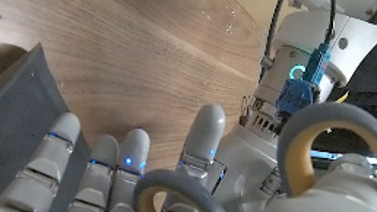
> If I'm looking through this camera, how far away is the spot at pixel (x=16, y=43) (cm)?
23.3 centimeters.
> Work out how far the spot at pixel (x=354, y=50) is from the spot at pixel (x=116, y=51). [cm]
20.7 centimeters.
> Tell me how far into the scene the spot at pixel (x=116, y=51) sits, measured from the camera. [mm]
323 millimeters.
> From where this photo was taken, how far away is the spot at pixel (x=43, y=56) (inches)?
9.4 inches.
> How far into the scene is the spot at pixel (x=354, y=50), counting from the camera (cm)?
27.2 centimeters.
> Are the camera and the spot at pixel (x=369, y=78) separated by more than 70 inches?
No.
